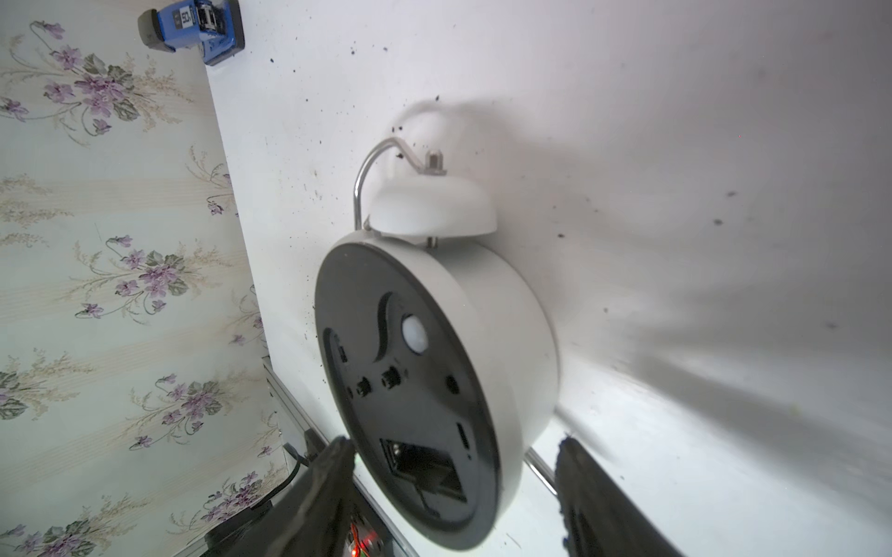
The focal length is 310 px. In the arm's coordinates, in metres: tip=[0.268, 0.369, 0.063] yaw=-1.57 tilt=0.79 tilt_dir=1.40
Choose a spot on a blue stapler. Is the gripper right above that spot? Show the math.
Blue stapler: at (193, 29)
Spot straight below the gripper: (463, 442)
Offset right in the image ≈ -0.343 m
Offset up in the image ≈ 0.178 m
Image right, in the arm's axes = (cos(yaw), sin(yaw)) = (cos(-1.57), sin(-1.57)) = (0.001, -1.000)
Image up, in the arm's axes = (-sin(yaw), cos(yaw)) = (1.000, 0.001)
Move = offset right × image right + offset up × image up = -0.343 × (0.001, -1.000) + 0.178 × (1.000, 0.001) = (0.178, 0.343) m
Goal = tip + move = (0.268, 0.369) + (0.178, 0.343) = (0.446, 0.712) m
Length of the move = √(0.178² + 0.343²) = 0.386 m
Lined up (within 0.02 m)? 0.386 ≥ 0.02, so no
